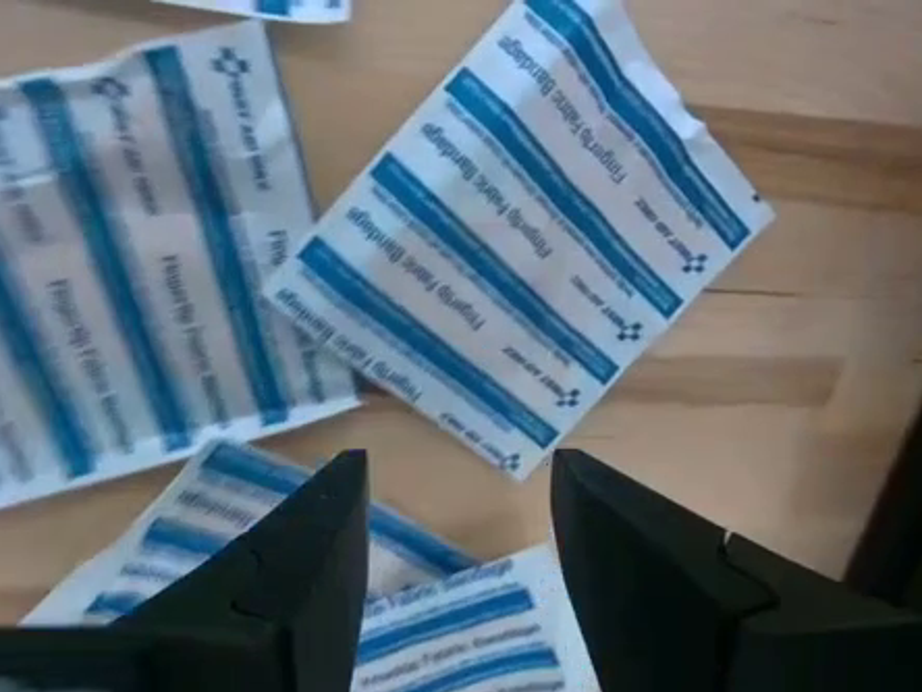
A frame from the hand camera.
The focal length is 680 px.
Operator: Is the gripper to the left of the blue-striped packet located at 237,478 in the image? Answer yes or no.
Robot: No.
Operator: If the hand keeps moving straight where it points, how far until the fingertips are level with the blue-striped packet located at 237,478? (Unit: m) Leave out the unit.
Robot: 0.006
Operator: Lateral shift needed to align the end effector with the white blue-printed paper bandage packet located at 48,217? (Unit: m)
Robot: 0.060 to the left
